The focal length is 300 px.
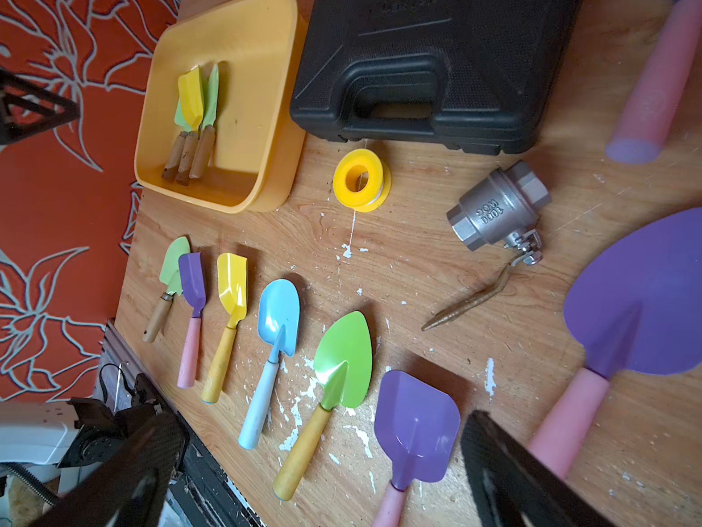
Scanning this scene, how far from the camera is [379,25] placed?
0.879 feet

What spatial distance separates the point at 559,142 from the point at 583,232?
6.8 cm

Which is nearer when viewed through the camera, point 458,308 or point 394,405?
point 458,308

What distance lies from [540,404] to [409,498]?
5.74 inches

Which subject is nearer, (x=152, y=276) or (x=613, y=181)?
(x=613, y=181)

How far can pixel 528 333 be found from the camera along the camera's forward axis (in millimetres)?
257

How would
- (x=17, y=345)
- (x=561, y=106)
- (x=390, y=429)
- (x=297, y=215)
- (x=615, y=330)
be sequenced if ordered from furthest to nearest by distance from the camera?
(x=17, y=345)
(x=297, y=215)
(x=390, y=429)
(x=561, y=106)
(x=615, y=330)

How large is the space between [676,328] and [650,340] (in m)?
0.014

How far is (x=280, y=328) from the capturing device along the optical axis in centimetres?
38.0

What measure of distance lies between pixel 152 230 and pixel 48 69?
0.316 metres

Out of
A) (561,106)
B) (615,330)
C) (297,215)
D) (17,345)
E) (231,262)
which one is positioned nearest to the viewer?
(615,330)

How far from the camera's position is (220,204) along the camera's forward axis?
1.218 feet

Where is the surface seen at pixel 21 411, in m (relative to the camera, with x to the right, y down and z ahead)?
(-0.434, 0.182, 0.354)

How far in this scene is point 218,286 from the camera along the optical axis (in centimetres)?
46.9

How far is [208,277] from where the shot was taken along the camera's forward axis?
1.588ft

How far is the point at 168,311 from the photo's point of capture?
1.766ft

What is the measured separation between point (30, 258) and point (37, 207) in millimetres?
98

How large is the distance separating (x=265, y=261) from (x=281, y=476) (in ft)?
0.793

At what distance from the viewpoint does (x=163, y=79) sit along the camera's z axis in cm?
50.5

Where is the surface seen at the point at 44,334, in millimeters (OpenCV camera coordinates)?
(-675, 146, 593)

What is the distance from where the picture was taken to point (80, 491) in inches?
2.37

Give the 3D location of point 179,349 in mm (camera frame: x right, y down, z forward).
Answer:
(-310, 145, 513)

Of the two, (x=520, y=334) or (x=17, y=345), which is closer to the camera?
(x=520, y=334)
